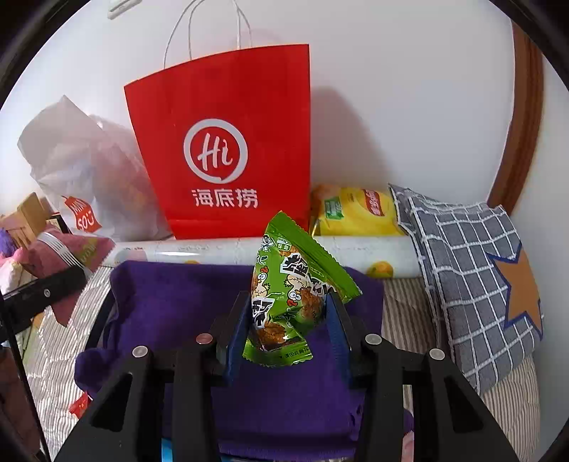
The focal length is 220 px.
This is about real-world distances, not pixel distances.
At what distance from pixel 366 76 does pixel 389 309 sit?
1.128 feet

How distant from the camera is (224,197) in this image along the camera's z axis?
27.3 centimetres

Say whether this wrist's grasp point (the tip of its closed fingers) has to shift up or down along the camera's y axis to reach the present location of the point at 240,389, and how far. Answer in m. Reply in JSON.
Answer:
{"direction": "down", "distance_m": 0.112}

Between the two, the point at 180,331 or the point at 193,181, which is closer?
the point at 180,331

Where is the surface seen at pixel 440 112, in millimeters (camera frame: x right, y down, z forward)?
(269, -230, 267)

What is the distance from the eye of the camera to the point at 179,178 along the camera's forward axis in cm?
25.8

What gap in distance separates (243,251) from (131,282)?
0.181m

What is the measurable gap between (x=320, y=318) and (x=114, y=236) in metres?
0.362

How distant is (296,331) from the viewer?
0.312 feet

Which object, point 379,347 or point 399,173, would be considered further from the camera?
point 399,173

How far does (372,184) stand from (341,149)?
0.091m

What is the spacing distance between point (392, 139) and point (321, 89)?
14.8 cm

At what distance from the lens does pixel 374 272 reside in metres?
0.260

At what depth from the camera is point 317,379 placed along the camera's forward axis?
0.606 ft

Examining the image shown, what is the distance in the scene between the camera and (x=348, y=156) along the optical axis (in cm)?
35.1

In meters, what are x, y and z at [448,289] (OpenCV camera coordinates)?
(0.177, 0.053, 0.191)

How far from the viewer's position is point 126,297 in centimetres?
24.1

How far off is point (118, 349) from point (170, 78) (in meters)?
0.331

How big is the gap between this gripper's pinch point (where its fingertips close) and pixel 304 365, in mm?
113

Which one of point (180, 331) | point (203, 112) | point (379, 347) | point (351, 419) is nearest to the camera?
point (379, 347)

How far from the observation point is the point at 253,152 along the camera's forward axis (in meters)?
0.227

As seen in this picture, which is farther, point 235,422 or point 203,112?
point 203,112

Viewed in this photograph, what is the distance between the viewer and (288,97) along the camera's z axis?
0.583 feet

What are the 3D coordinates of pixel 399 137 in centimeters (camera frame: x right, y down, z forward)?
(19.2, -18.2, 31.5)

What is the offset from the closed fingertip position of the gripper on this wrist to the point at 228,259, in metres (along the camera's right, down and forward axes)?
(-0.076, -0.014, 0.134)

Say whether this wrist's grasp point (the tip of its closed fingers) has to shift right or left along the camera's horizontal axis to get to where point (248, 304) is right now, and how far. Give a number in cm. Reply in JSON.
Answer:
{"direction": "left", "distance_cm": 2.0}

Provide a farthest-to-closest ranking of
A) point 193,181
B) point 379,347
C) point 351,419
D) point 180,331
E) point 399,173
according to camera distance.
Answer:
point 399,173 > point 193,181 > point 180,331 > point 351,419 > point 379,347
